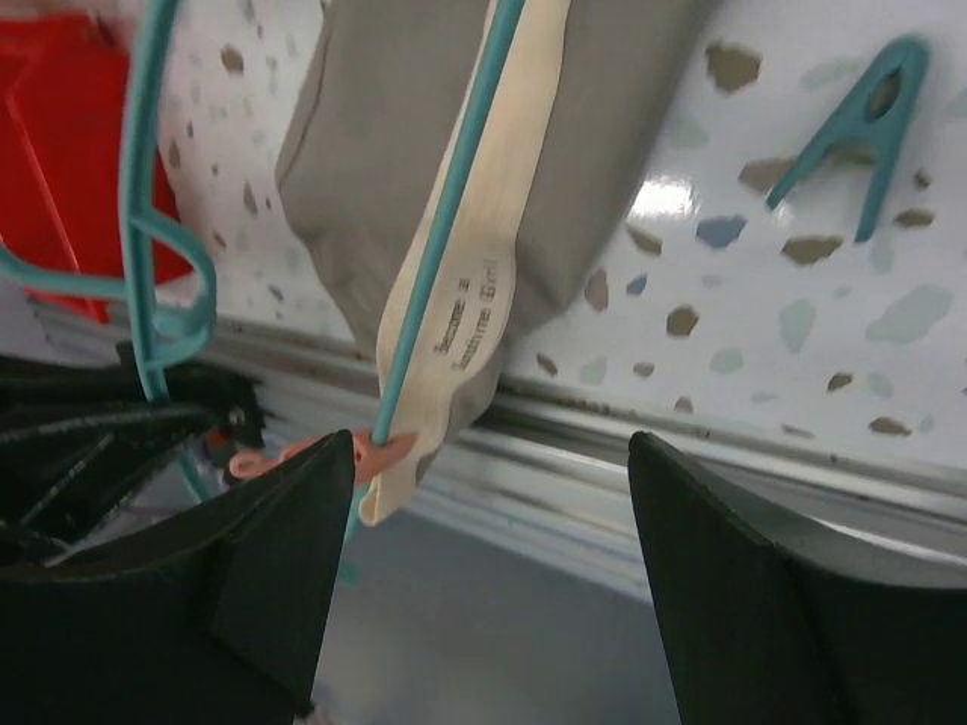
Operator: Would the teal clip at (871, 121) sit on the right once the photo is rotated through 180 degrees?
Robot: no
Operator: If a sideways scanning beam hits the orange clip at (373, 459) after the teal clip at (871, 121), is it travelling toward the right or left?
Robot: left
